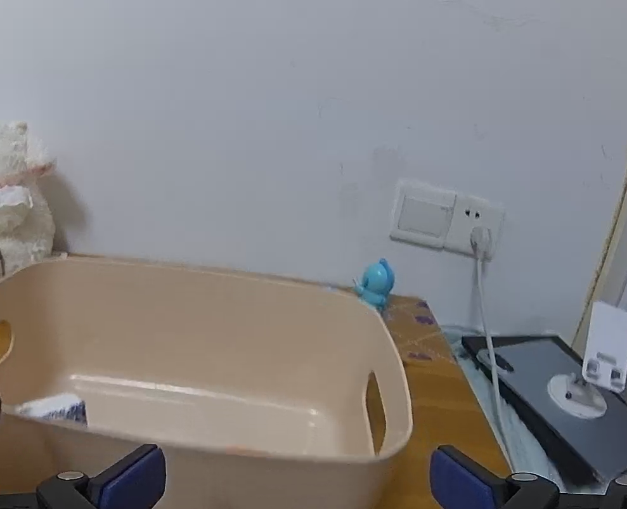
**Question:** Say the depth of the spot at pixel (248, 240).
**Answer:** 0.726 meters

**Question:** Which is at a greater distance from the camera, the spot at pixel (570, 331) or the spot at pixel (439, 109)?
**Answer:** The spot at pixel (570, 331)

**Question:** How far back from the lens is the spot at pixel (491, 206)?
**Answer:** 0.719 meters

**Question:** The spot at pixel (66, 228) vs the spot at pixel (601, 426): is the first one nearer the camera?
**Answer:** No

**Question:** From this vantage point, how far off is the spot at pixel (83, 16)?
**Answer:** 0.594 meters

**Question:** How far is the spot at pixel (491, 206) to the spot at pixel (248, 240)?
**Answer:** 0.387 meters

